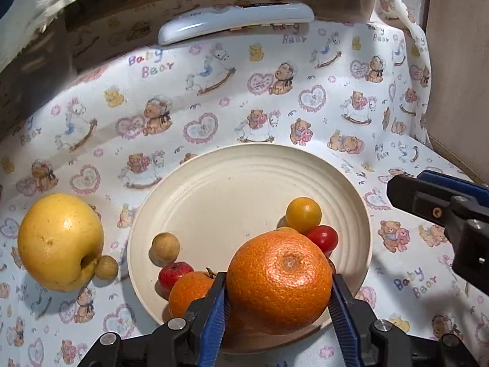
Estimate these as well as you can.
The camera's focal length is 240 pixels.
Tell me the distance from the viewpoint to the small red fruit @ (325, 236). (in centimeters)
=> 17.2 centimeters.
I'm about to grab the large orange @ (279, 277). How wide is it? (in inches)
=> 1.8 inches.
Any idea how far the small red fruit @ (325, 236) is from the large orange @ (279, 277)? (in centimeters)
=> 8.5 centimeters.
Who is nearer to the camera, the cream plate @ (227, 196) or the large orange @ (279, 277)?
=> The large orange.
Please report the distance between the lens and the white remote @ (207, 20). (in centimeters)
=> 14.2 centimeters.
